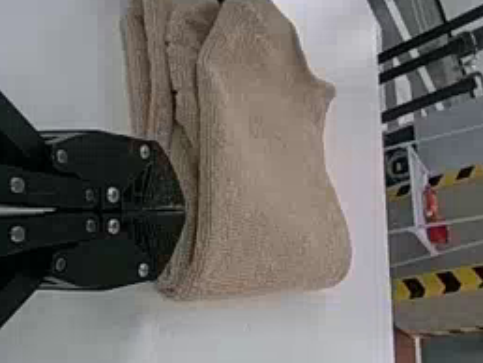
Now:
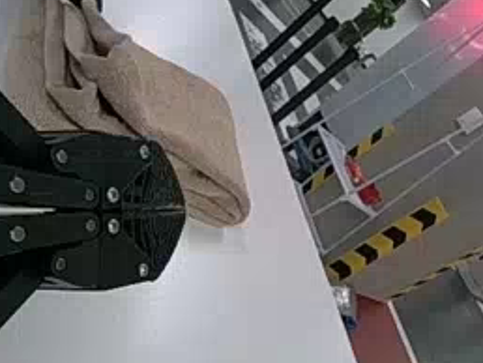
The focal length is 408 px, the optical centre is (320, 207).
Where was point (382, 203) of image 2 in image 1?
[448, 245]
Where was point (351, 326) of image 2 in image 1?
hidden
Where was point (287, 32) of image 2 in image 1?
[408, 43]
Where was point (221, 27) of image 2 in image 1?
[362, 59]
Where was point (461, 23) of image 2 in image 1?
out of view
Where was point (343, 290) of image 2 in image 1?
hidden
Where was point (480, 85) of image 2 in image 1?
out of view
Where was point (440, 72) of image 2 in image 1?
out of view
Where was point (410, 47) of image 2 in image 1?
out of view
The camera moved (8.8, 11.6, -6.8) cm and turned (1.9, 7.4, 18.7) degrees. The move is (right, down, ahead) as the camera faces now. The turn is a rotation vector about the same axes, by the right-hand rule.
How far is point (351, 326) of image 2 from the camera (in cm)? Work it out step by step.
Same point in image 1: hidden, so can't triangulate
Depth ≈ 216.1 cm
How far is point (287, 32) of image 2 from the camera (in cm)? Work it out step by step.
Same point in image 1: (408, 43)
Lens distortion: small
With the camera's turn undone = (408, 43) rotated by (-1.9, -7.4, -18.7) degrees = (301, 49)
Disparity in y = 49 − 32 = 17 px
Pixels from centre = 49 − 207 = -158 px
Depth = (focal length × move down − pixels from centre × move ahead) / disparity = (408 × 11.6 − (-158) × (-6.8)) / 17 = (4732.8 − 1074.4) / 17 = 3658.4 / 17 = 215.2 cm
